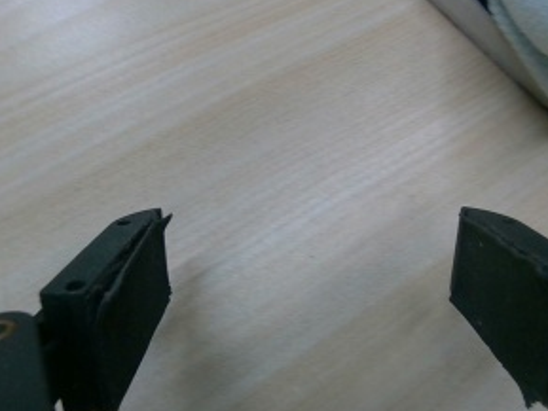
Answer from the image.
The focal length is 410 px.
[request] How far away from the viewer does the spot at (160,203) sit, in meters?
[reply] 0.124 m.
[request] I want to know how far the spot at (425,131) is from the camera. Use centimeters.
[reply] 13.5 cm.
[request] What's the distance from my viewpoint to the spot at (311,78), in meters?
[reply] 0.143 m.
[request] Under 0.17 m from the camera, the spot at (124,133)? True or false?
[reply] True.
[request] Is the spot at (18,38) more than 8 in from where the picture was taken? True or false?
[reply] False.
